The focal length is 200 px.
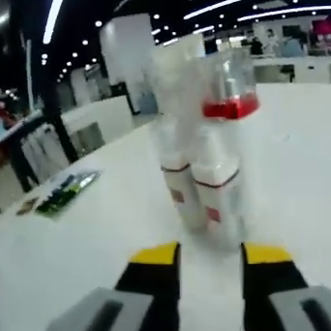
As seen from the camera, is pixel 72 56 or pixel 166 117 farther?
pixel 72 56

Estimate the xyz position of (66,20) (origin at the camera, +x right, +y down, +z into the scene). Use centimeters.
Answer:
(-232.0, -289.1, 309.4)

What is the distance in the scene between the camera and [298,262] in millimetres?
129

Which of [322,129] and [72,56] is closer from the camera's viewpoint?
[322,129]

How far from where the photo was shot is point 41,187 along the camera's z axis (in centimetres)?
49.0

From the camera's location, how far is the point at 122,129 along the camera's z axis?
6.840 ft

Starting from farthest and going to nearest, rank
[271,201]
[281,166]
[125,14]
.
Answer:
[125,14]
[281,166]
[271,201]

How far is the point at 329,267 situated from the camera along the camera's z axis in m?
0.109

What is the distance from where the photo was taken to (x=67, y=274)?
204 mm

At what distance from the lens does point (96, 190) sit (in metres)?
0.374

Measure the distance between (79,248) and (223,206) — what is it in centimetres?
20.7

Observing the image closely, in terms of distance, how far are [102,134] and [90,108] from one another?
12.01 inches

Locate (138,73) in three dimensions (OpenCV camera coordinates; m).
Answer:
(-0.680, -2.032, 4.254)

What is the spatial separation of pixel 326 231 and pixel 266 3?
20.560 feet

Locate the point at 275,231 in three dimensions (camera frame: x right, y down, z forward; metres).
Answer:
(0.103, 0.067, 0.169)

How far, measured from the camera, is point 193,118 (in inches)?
6.58

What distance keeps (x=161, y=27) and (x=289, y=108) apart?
573.5 centimetres

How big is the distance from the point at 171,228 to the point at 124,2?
4.546 m

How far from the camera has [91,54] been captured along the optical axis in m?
4.611

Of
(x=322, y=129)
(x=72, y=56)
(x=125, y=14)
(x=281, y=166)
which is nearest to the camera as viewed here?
(x=281, y=166)

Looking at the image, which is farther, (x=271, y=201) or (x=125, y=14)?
(x=125, y=14)

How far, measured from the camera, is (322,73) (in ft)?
4.443

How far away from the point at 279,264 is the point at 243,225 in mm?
96
